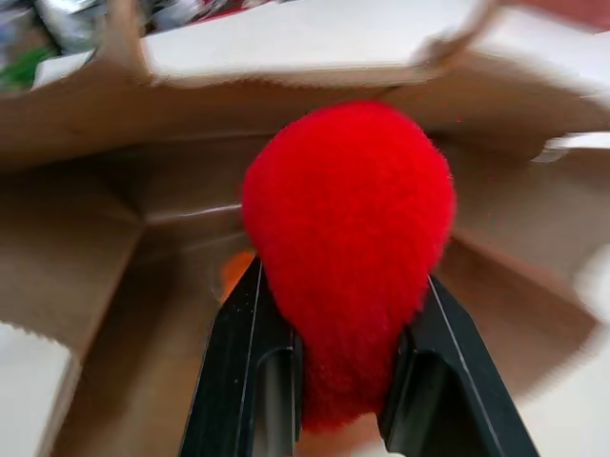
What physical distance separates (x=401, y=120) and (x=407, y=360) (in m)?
0.041

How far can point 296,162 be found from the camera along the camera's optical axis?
62 mm

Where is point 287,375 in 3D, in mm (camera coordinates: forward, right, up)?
(58, -2, -23)

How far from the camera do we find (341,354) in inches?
2.37

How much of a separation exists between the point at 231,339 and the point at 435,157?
0.046 metres

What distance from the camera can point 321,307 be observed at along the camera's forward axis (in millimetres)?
59

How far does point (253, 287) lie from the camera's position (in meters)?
0.069

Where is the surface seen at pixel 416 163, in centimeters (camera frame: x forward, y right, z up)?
(6.2, 1.9, 1.1)

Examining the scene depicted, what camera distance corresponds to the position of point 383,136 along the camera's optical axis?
0.203ft

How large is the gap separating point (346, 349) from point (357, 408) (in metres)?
0.014

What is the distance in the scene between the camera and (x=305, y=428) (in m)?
0.071

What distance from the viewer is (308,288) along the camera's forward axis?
0.194 feet

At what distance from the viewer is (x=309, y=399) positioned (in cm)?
6.6

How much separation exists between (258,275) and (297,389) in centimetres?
2.2

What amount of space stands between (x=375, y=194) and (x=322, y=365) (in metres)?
0.029

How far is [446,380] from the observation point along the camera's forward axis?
0.056 meters

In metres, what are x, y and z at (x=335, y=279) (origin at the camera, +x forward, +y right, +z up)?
(0.058, 0.006, -0.008)
